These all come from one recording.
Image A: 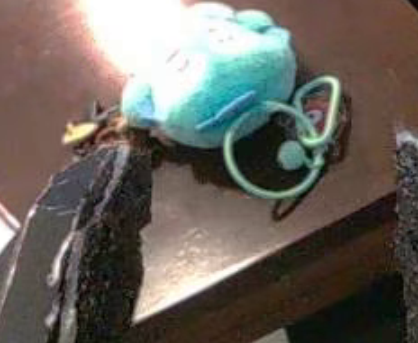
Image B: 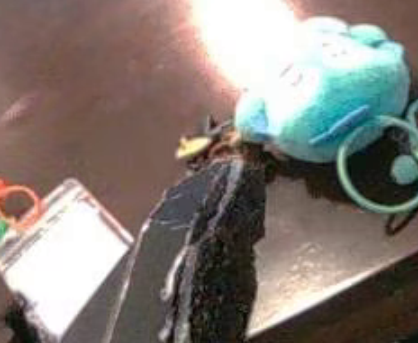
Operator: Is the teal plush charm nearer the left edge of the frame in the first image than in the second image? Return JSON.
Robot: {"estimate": "yes"}
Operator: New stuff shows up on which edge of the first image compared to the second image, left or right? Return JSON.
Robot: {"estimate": "right"}
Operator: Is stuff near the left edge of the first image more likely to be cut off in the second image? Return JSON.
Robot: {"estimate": "no"}
